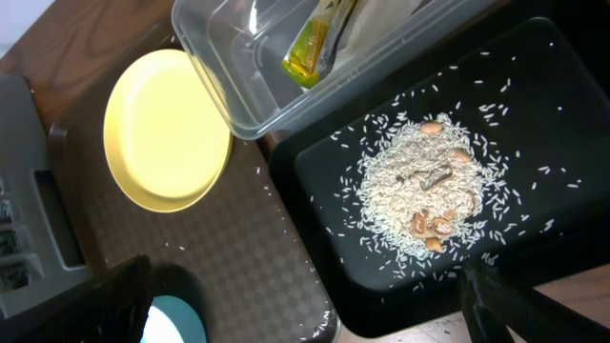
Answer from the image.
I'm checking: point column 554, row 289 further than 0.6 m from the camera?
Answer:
No.
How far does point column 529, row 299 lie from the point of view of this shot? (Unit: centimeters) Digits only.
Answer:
6.8
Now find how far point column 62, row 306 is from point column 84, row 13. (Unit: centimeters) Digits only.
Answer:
49.7
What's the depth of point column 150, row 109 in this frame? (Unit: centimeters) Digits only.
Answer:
38.0
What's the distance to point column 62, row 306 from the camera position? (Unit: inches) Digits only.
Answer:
2.5
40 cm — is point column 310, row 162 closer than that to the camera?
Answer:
Yes.
